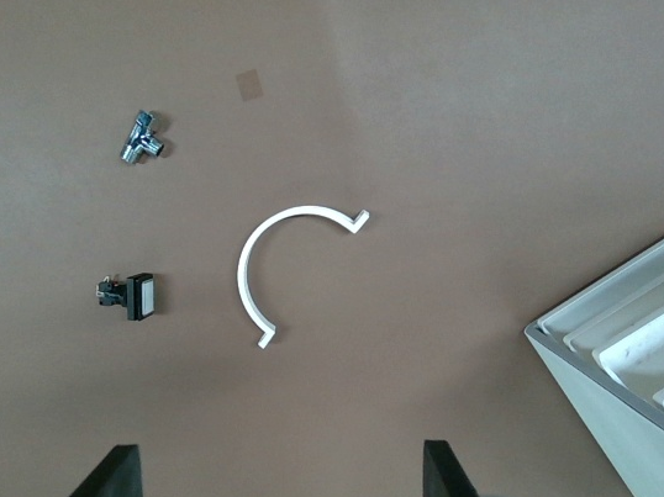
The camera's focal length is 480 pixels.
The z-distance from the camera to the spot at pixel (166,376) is 57 cm.
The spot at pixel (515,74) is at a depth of 54 cm.
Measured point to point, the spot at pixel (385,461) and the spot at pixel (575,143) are 45 cm apart.
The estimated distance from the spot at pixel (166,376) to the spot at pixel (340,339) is 22 cm.
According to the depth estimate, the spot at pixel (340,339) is 58 cm from the camera.
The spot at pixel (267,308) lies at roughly 57 cm from the camera.
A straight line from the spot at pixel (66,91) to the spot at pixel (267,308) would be 33 cm long.
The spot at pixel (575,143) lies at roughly 56 cm from the camera.
